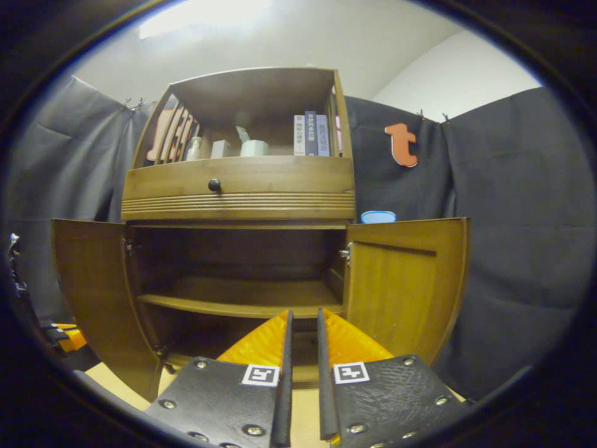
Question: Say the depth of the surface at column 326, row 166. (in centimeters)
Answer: About 37 cm.

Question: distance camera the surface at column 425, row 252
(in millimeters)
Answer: About 159 mm.

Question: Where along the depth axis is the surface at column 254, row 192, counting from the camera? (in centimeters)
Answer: About 36 cm.

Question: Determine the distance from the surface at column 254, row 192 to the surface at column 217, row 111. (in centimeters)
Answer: About 62 cm.

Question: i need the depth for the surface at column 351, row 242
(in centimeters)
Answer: About 35 cm.

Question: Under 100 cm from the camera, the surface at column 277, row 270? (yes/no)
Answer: Yes.

